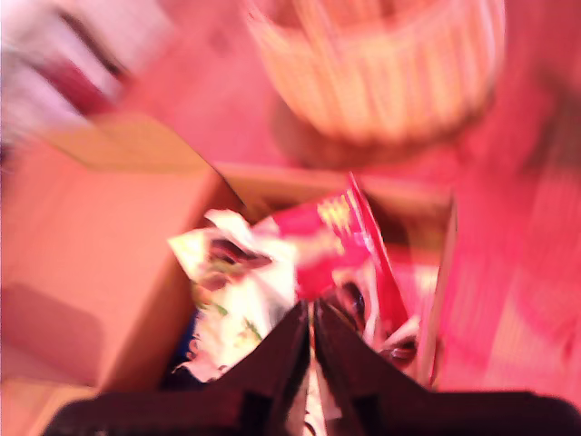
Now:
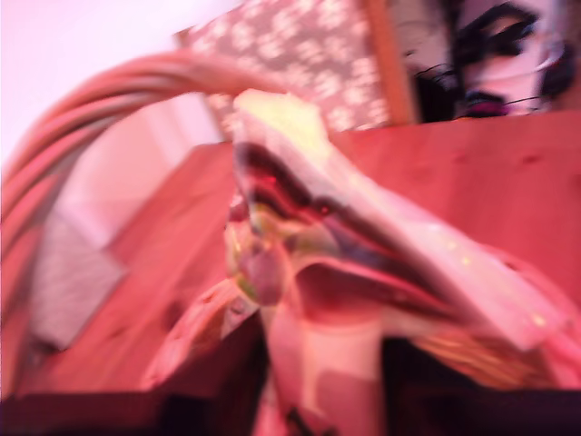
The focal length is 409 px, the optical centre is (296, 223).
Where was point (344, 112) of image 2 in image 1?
out of view
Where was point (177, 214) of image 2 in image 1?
out of view
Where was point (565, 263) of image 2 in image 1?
out of view
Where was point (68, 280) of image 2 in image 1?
out of view
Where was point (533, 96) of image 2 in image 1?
out of view
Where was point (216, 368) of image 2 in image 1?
on the gripper
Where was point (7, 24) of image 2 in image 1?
out of view
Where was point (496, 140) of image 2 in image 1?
out of view
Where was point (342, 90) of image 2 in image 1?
out of view
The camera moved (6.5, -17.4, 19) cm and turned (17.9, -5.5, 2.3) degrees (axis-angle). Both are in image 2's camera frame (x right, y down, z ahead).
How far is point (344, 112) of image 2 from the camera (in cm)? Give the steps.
Same point in image 1: out of view, so can't triangulate
Depth by eye: about 54.2 cm
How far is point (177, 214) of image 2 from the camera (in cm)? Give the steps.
Same point in image 1: out of view, so can't triangulate
Depth by eye: about 58.2 cm
